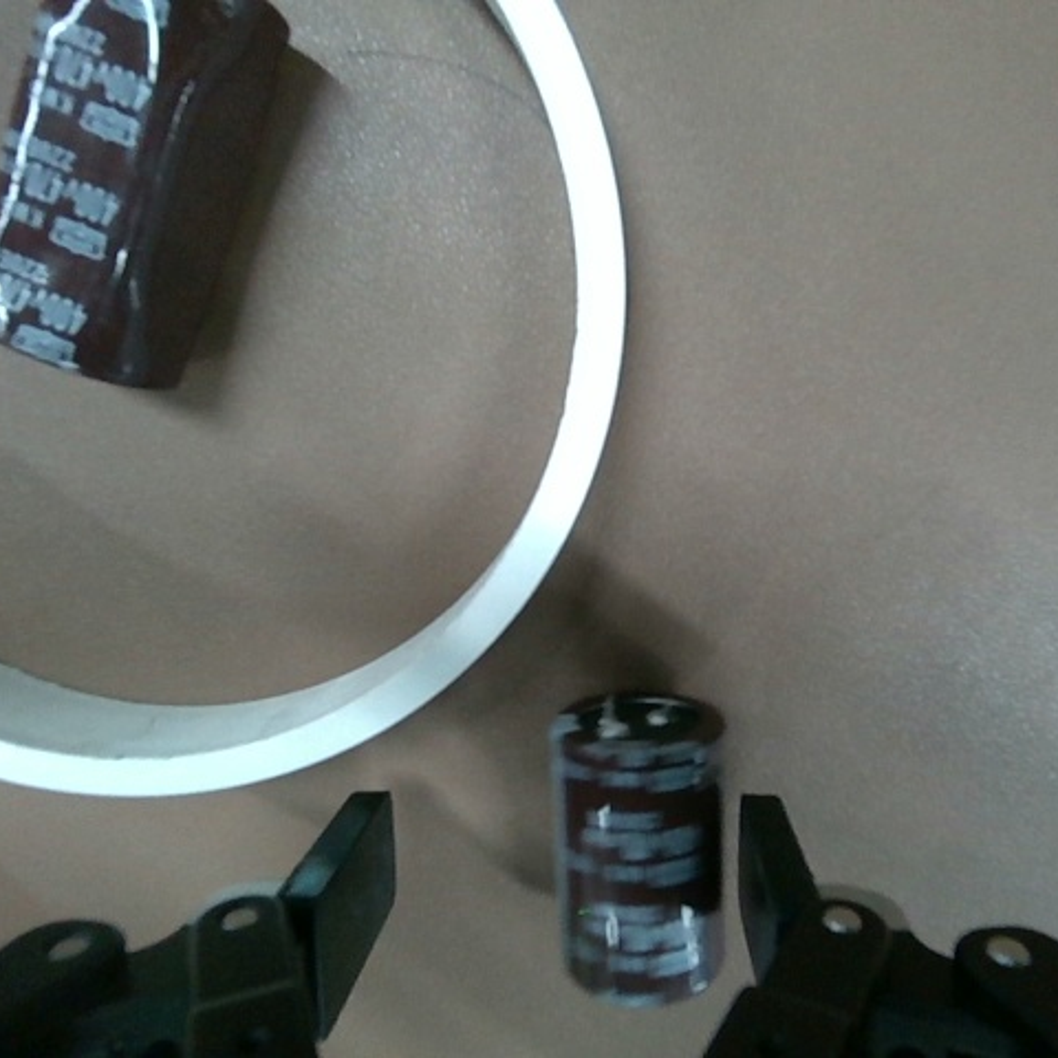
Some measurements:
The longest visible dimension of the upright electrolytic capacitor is 5.2 cm.
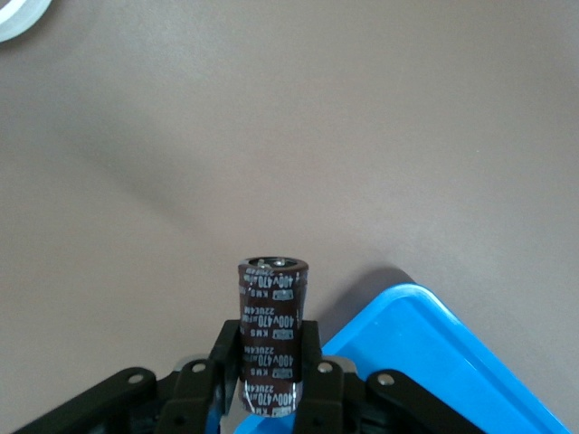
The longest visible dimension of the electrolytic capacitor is 6.6 cm.
